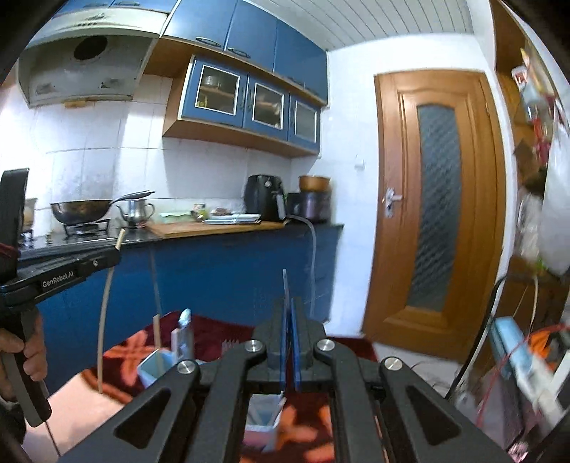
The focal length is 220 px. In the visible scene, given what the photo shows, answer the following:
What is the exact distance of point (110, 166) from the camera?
2.722 feet

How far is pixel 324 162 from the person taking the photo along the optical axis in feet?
5.182

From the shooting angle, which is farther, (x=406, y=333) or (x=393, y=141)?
(x=406, y=333)

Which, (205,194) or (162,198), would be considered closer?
(162,198)

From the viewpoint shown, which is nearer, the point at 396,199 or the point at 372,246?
the point at 396,199

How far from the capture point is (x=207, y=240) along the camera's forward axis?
836mm

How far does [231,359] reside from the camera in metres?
0.067

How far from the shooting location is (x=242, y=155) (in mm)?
1437

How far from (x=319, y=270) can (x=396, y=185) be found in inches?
29.44

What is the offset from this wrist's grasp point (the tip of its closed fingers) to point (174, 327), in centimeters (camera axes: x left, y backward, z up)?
(28.6, -35.2, -16.9)

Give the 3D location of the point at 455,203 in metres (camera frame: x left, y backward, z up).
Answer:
(-0.976, -0.957, 0.249)

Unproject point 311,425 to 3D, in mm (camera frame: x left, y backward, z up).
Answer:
(-40, -251, -272)

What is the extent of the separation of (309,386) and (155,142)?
53.65 inches

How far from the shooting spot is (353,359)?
0.218 ft

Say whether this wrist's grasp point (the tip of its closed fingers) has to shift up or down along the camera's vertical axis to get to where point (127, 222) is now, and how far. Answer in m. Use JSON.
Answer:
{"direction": "up", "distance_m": 0.168}

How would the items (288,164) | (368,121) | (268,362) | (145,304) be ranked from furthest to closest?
(288,164) > (368,121) > (145,304) > (268,362)

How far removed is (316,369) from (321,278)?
1461mm

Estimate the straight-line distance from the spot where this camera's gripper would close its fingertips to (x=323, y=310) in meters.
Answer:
1.569

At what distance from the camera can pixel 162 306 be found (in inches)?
28.51

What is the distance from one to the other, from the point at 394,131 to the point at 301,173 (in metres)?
0.853

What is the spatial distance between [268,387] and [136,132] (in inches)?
53.65

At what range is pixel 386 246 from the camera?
1.248 metres

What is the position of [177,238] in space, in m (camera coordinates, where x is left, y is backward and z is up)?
(0.400, -0.736, 0.034)

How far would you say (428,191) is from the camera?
1050 millimetres

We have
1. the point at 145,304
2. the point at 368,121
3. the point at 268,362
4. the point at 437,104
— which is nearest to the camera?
the point at 268,362

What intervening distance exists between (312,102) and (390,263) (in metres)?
1.307

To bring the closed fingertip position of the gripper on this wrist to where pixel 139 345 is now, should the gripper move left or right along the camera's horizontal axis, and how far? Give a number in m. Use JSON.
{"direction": "left", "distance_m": 0.334}
